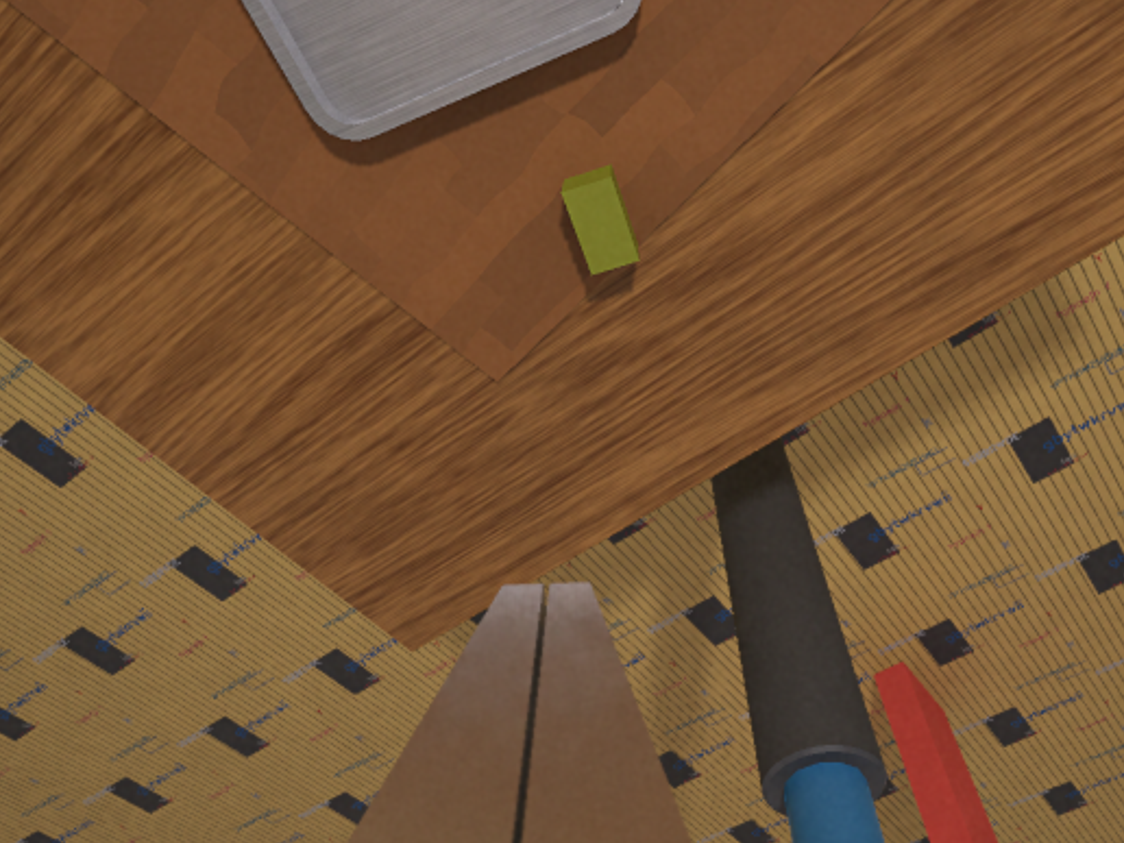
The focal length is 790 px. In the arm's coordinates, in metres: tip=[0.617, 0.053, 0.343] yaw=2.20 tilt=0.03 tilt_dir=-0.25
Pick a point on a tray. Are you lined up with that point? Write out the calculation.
Tray: pixel (423, 3)
Going straight down, the gripper lands at: (597, 147)
Gap right in the picture: about -0.066 m
Gap up in the picture: about 0.058 m
Picture right, in the arm's axes = (cos(yaw), sin(yaw)) = (cos(2.20), sin(2.20)) = (-0.589, 0.808)
Picture up, in the arm's axes = (-sin(yaw), cos(yaw)) = (-0.808, -0.589)
Move = gap right * picture right + gap up * picture up = -0.066 * (-0.589, 0.808) + 0.058 * (-0.808, -0.589) = (-0.008, -0.087) m
New position = tip + move = (0.617, 0.053) + (-0.008, -0.087) = (0.609, -0.034) m
Length of the move = sqrt((-0.008)^2 + (-0.087)^2) = 0.087 m
Lined up (within 0.02 m)? 0.087 >= 0.02, so no
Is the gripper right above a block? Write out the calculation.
Block: pixel (600, 218)
Going straight down, the gripper lands at: (597, 147)
Gap right in the picture: about 0.001 m
Gap up in the picture: about -0.026 m
Picture right, in the arm's axes = (cos(yaw), sin(yaw)) = (cos(2.20), sin(2.20)) = (-0.589, 0.808)
Picture up, in the arm's axes = (-sin(yaw), cos(yaw)) = (-0.808, -0.589)
Move = gap right * picture right + gap up * picture up = 0.001 * (-0.589, 0.808) + (-0.026) * (-0.808, -0.589) = (0.020, 0.016) m
New position = tip + move = (0.617, 0.053) + (0.020, 0.016) = (0.637, 0.069) m
Length of the move = sqrt(0.020^2 + 0.016^2) = 0.026 m
Lined up (within 0.02 m)? 0.026 >= 0.02, so no
